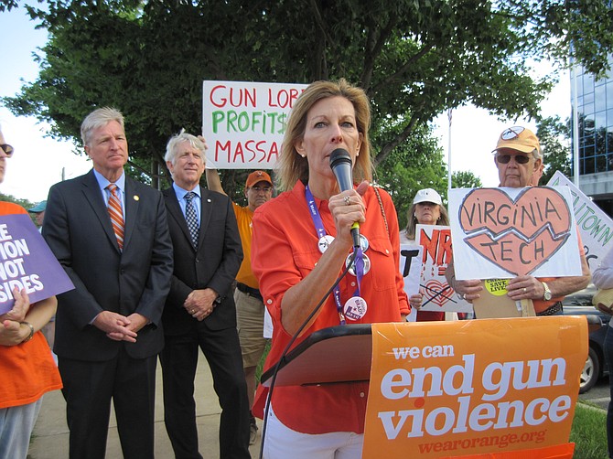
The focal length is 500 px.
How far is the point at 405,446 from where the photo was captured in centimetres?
143

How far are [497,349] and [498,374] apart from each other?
0.25 ft

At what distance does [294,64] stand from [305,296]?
7.56 metres

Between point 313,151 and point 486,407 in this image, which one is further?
point 313,151

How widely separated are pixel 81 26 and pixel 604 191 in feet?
126

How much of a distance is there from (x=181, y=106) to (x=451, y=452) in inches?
472

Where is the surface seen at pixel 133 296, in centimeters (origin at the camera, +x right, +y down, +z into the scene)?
(-110, 43, 321)

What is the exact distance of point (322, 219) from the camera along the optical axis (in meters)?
1.93

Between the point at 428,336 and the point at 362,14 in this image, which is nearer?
the point at 428,336

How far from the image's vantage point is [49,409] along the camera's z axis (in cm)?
545

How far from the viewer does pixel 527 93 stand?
11.1m

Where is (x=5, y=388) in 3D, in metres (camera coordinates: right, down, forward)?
(-1.45, 0.77, 2.43)

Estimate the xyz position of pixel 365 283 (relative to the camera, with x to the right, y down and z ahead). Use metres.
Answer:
(0.21, 0.20, 1.82)

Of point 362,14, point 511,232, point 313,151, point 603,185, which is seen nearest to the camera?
point 313,151

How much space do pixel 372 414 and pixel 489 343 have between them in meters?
0.38

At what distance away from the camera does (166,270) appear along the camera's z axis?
3.42 meters

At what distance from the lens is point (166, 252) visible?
11.4 feet

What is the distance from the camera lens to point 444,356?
1382 millimetres

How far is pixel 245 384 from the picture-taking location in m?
3.85

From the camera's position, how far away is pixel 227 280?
3.81 metres

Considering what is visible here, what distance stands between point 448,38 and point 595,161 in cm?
3548

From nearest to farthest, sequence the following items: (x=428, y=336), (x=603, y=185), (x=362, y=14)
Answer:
1. (x=428, y=336)
2. (x=362, y=14)
3. (x=603, y=185)

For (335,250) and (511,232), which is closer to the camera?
(335,250)
